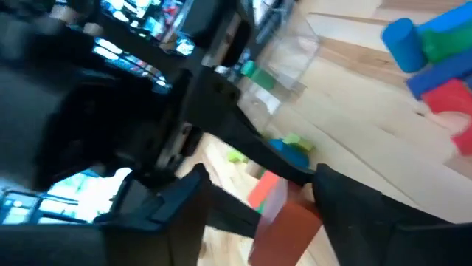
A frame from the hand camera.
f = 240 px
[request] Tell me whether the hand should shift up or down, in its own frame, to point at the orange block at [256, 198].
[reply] down
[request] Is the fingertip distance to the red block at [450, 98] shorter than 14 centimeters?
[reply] nope
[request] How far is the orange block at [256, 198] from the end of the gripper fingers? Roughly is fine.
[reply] roughly 25 centimeters
